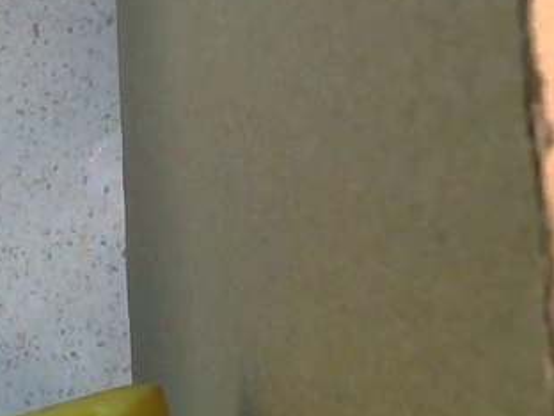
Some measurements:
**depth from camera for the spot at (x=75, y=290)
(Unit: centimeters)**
Approximately 29cm.

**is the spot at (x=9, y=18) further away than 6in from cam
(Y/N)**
Y.

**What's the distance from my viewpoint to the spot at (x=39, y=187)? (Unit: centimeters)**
Approximately 31cm.

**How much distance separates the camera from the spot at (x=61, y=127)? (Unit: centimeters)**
Approximately 31cm.

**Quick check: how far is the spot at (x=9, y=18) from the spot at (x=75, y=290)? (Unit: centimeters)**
Approximately 14cm.

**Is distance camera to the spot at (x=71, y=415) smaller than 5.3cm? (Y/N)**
N.

